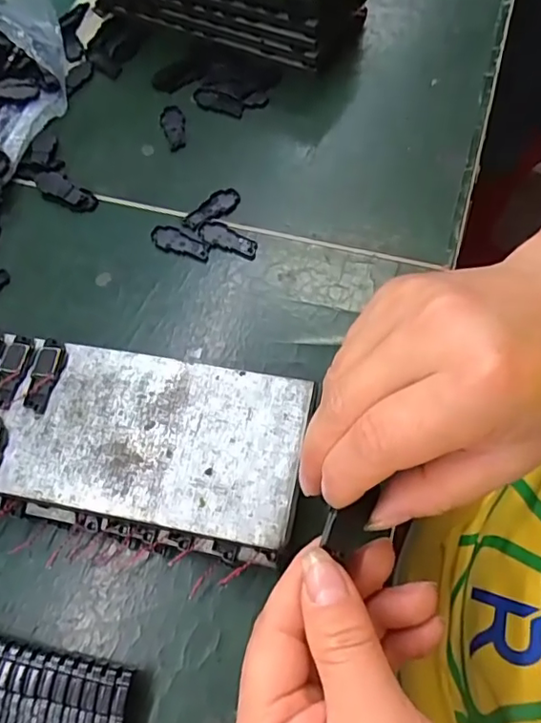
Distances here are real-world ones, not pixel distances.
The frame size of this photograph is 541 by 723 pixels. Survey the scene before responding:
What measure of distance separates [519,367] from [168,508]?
15.5cm

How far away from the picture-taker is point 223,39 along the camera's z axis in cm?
41.6

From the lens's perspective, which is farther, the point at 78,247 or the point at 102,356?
the point at 78,247

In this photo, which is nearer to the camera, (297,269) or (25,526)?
(25,526)

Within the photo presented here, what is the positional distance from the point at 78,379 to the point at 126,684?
0.137 meters

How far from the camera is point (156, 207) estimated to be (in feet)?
1.178

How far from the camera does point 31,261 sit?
1.135ft

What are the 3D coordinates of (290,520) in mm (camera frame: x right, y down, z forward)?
(8, 69, 241)

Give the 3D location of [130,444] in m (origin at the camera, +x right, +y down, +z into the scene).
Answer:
(-0.065, 0.039, 0.257)

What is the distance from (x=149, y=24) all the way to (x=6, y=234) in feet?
0.704

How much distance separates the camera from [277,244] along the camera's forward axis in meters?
0.336

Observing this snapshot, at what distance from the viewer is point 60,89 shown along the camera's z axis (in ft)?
1.325

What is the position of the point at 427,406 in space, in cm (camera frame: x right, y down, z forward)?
(4.6, 1.3, 16.6)

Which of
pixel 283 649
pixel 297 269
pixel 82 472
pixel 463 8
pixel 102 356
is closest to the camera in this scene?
pixel 283 649

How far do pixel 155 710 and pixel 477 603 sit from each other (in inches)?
6.64

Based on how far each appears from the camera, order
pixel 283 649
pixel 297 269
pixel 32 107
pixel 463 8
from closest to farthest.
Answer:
pixel 283 649 → pixel 297 269 → pixel 32 107 → pixel 463 8

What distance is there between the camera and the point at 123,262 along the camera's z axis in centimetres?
33.9

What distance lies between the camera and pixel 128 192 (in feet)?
1.204

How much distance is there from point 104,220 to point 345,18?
0.700 ft

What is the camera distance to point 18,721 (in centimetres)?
22.2

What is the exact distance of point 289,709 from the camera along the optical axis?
0.559 feet

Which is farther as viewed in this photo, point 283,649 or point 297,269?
point 297,269

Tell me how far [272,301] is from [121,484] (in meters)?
0.133
